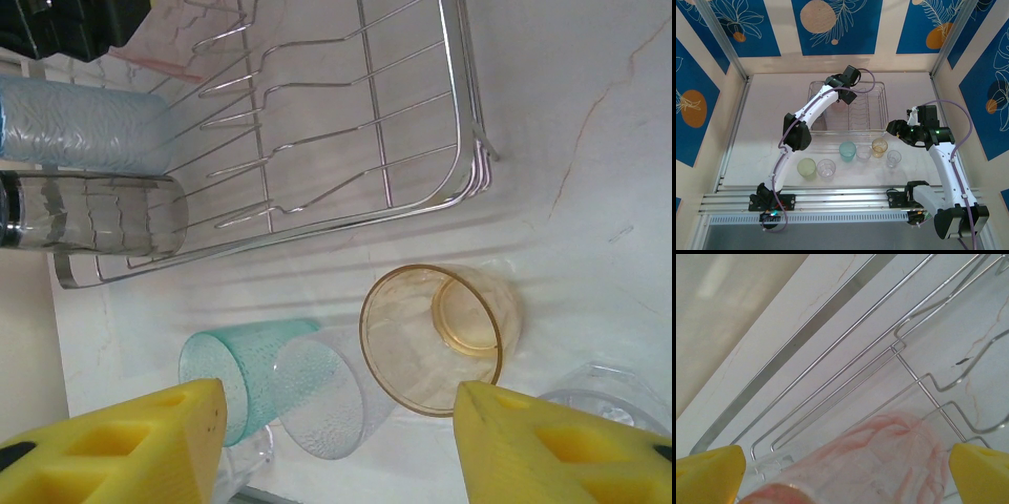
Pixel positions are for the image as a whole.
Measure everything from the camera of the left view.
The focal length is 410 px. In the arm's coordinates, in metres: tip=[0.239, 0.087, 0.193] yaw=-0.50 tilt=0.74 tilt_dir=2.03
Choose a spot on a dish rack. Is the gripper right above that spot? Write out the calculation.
Dish rack: at (459, 105)
Going straight down, the gripper lands at: (492, 313)
Gap right in the image: about 0.000 m
Gap up in the image: about 0.081 m
Image right, in the arm's axes = (cos(yaw), sin(yaw)) = (cos(-0.50), sin(-0.50)) = (0.878, -0.479)
Image up, in the arm's axes = (-sin(yaw), cos(yaw)) = (0.479, 0.878)
Move = gap right * image right + gap up * image up = 0.000 * (0.878, -0.479) + 0.081 * (0.479, 0.878) = (0.039, 0.071) m
Target = tip + move = (0.239, 0.087) + (0.039, 0.071) = (0.278, 0.158) m
Distance to move = sqrt(0.039^2 + 0.071^2) = 0.081 m
Lined up (within 0.02 m)? 0.081 >= 0.02, so no
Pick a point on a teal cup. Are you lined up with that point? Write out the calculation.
Teal cup: at (236, 378)
Going straight down, the gripper lands at: (492, 313)
Gap right in the image: about -0.143 m
Gap up in the image: about -0.054 m
Image right, in the arm's axes = (cos(yaw), sin(yaw)) = (cos(-0.50), sin(-0.50)) = (0.878, -0.479)
Image up, in the arm's axes = (-sin(yaw), cos(yaw)) = (0.479, 0.878)
Move = gap right * image right + gap up * image up = -0.143 * (0.878, -0.479) + (-0.054) * (0.479, 0.878) = (-0.151, 0.021) m
Target = tip + move = (0.239, 0.087) + (-0.151, 0.021) = (0.088, 0.108) m
Distance to move = sqrt((-0.151)^2 + 0.021^2) = 0.152 m
Lined up (within 0.02 m)? 0.152 >= 0.02, so no
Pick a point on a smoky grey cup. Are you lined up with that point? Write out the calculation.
Smoky grey cup: at (95, 215)
Going straight down, the gripper lands at: (492, 313)
Gap right in the image: about -0.308 m
Gap up in the image: about 0.047 m
Image right, in the arm's axes = (cos(yaw), sin(yaw)) = (cos(-0.50), sin(-0.50)) = (0.878, -0.479)
Image up, in the arm's axes = (-sin(yaw), cos(yaw)) = (0.479, 0.878)
Move = gap right * image right + gap up * image up = -0.308 * (0.878, -0.479) + 0.047 * (0.479, 0.878) = (-0.248, 0.189) m
Target = tip + move = (0.239, 0.087) + (-0.248, 0.189) = (-0.009, 0.276) m
Distance to move = sqrt((-0.248)^2 + 0.189^2) = 0.312 m
Lined up (within 0.02 m)? 0.312 >= 0.02, so no
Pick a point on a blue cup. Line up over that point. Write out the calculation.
Blue cup: at (79, 126)
Going straight down, the gripper lands at: (492, 313)
Gap right in the image: about -0.326 m
Gap up in the image: about 0.121 m
Image right, in the arm's axes = (cos(yaw), sin(yaw)) = (cos(-0.50), sin(-0.50)) = (0.878, -0.479)
Image up, in the arm's axes = (-sin(yaw), cos(yaw)) = (0.479, 0.878)
Move = gap right * image right + gap up * image up = -0.326 * (0.878, -0.479) + 0.121 * (0.479, 0.878) = (-0.228, 0.262) m
Target = tip + move = (0.239, 0.087) + (-0.228, 0.262) = (0.011, 0.349) m
Distance to move = sqrt((-0.228)^2 + 0.262^2) = 0.347 m
Lined up already (within 0.02 m)? 0.347 >= 0.02, so no
